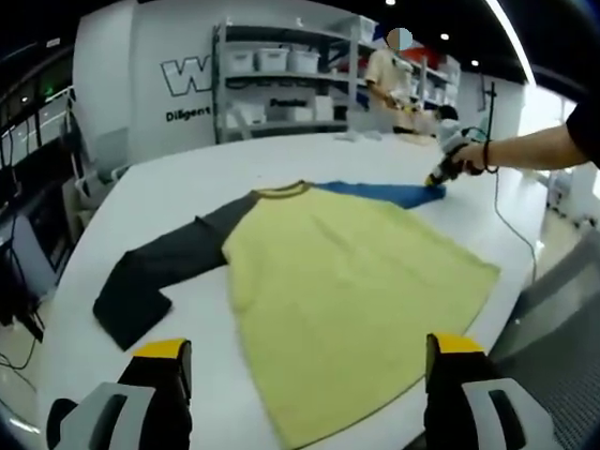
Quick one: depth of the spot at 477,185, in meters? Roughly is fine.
0.62 meters, roughly.

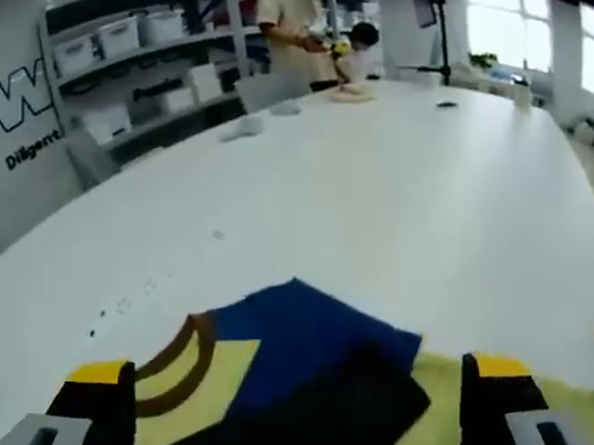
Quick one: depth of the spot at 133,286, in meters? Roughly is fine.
0.32 meters, roughly.

